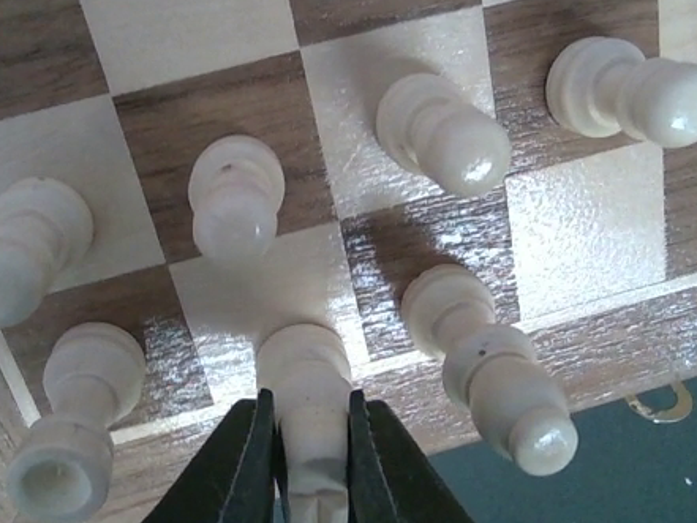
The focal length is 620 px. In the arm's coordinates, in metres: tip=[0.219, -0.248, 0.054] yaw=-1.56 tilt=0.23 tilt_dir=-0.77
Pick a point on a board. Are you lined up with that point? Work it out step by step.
Board: at (70, 8)
Spot straight below the gripper: (313, 431)
Offset right in the picture ≈ -0.034 m
Offset up in the picture ≈ 0.062 m
Picture right, in the arm's axes = (cos(yaw), sin(yaw)) = (cos(-1.56), sin(-1.56)) = (0.011, -1.000)
Picture up, in the arm's axes = (-sin(yaw), cos(yaw)) = (1.000, 0.011)
Move = offset right · picture right + offset up · picture up = -0.034 · (0.011, -1.000) + 0.062 · (1.000, 0.011) = (0.062, 0.035) m
Target = tip + move = (0.219, -0.248) + (0.062, 0.035) = (0.281, -0.213) m
Length of the move = √(0.062² + 0.035²) = 0.071 m
Lined up (within 0.02 m)? 0.071 ≥ 0.02, so no
